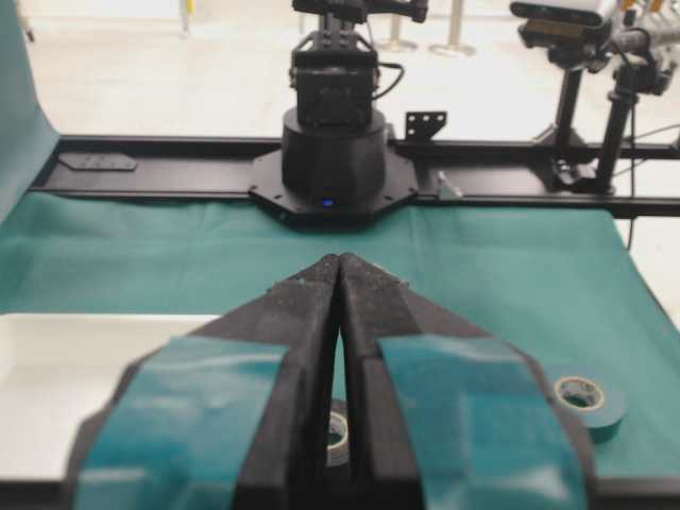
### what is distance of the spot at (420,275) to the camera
approx. 702 mm

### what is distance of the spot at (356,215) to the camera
approx. 767 mm

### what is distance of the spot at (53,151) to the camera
approx. 917 mm

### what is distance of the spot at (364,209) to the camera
approx. 773 mm

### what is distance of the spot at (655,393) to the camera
approx. 90 mm

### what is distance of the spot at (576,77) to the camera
approx. 901 mm

